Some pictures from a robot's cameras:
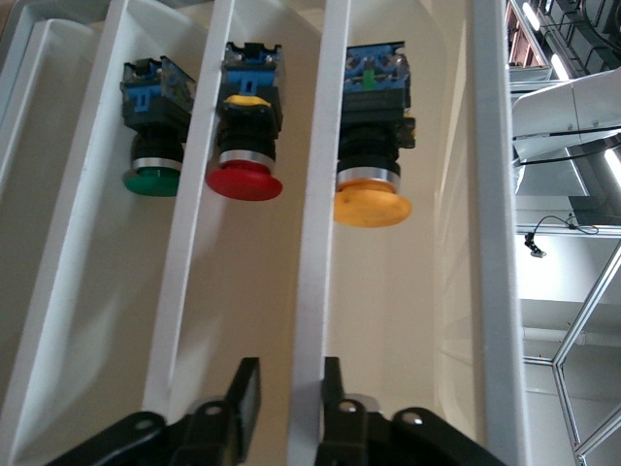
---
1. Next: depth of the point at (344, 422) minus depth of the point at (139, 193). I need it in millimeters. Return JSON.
{"result_mm": -118}
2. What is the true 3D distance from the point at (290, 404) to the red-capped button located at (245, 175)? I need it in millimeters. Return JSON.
{"result_mm": 105}
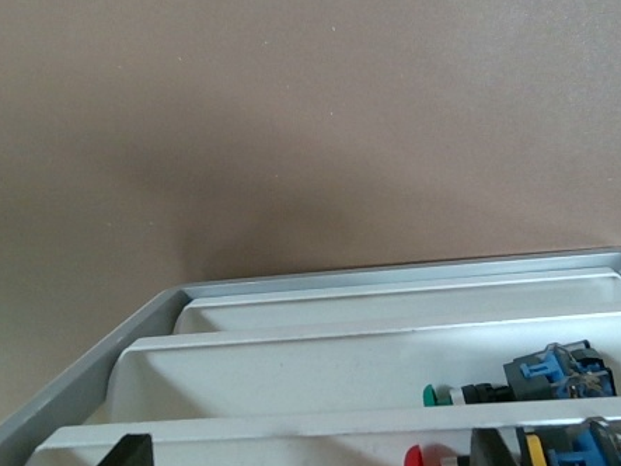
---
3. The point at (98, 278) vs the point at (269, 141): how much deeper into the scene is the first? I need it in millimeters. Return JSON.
{"result_mm": 51}
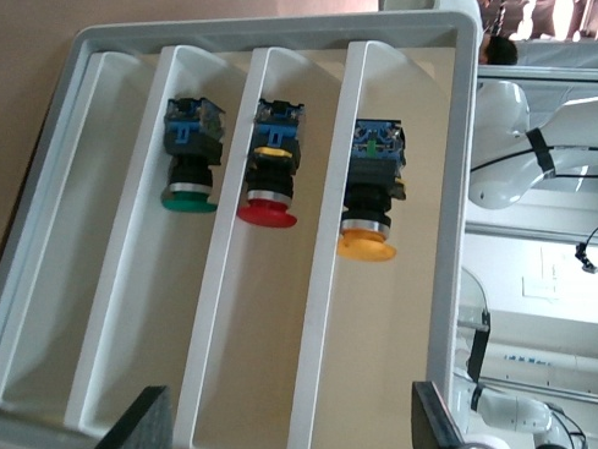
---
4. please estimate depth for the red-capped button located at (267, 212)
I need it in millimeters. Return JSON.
{"result_mm": 289}
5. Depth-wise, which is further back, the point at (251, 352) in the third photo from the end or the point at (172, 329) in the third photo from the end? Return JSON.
{"result": "point at (251, 352) in the third photo from the end"}
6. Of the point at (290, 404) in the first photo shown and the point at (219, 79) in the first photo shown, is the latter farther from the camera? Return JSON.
{"result": true}
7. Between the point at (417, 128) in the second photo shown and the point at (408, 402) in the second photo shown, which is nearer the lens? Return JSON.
{"result": "point at (408, 402) in the second photo shown"}
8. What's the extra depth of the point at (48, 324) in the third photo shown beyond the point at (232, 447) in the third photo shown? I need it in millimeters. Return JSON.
{"result_mm": 63}
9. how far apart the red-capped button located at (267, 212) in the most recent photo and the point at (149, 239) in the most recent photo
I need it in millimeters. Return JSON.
{"result_mm": 87}
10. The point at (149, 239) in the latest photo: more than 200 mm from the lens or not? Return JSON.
{"result": true}
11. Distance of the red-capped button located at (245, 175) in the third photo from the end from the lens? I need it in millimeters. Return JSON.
{"result_mm": 183}
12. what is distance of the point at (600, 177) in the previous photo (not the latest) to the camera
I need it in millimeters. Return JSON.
{"result_mm": 291}
